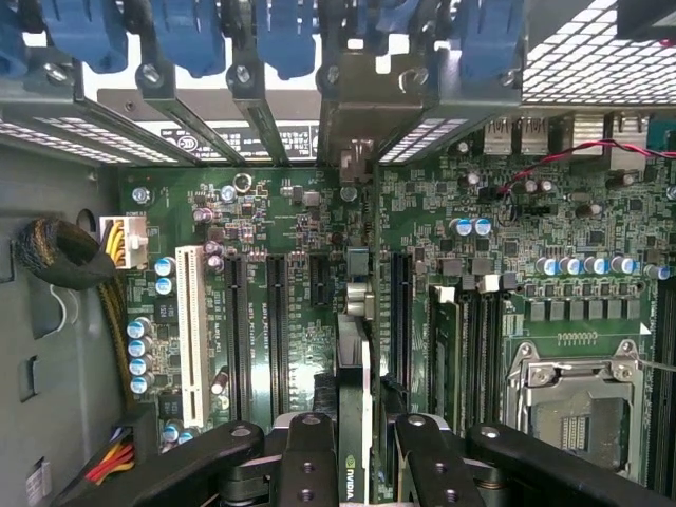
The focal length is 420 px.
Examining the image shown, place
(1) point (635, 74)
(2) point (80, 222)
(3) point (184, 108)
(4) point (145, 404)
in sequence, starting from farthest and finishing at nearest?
(4) point (145, 404)
(2) point (80, 222)
(1) point (635, 74)
(3) point (184, 108)

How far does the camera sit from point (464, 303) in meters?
0.207

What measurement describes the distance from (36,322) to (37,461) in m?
0.050

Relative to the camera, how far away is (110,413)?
0.641 ft

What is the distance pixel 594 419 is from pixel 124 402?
0.244 meters

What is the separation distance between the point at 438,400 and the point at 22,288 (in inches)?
7.37

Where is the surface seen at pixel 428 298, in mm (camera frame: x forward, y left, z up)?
(210, -46, -20)

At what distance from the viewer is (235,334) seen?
0.205 metres

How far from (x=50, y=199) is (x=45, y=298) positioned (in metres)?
0.038

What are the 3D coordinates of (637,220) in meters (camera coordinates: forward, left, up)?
(0.214, -0.157, 0.020)

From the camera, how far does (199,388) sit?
19.7 centimetres

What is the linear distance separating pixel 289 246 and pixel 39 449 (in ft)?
0.415

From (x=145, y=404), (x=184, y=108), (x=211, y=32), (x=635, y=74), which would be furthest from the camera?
(x=145, y=404)

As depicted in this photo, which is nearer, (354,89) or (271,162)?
(354,89)

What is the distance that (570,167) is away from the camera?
8.21 inches

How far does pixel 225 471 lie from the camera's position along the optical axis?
0.089m

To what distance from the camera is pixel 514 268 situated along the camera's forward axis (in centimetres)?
21.2

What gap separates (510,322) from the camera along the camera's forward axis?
214mm

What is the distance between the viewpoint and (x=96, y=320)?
187 mm

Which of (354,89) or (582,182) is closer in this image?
(354,89)

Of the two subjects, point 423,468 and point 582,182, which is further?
point 582,182

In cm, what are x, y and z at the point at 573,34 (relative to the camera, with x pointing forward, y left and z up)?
(10.4, -6.0, 5.7)

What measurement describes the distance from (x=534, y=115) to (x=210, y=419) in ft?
0.688
